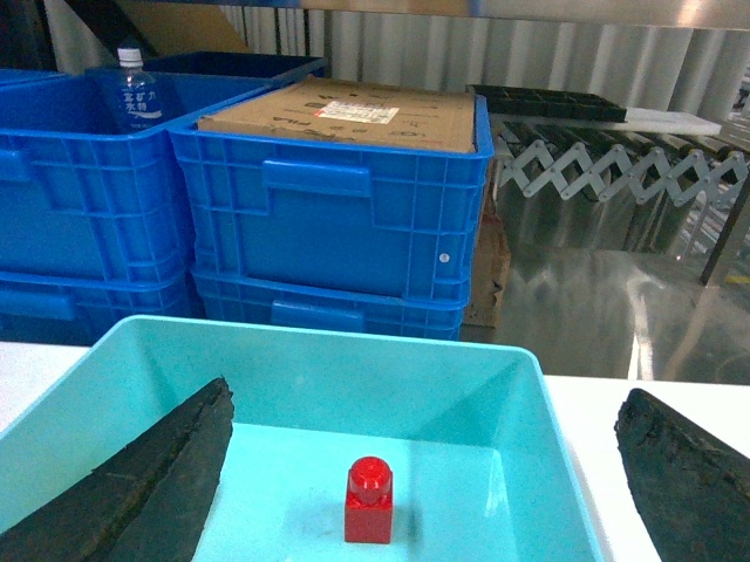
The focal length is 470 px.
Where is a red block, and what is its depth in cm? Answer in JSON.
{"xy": [368, 502], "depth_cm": 29.6}
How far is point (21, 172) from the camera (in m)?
0.43
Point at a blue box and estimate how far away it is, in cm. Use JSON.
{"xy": [141, 351], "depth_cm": 36.7}
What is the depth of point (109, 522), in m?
0.06
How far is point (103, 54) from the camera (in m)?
1.23
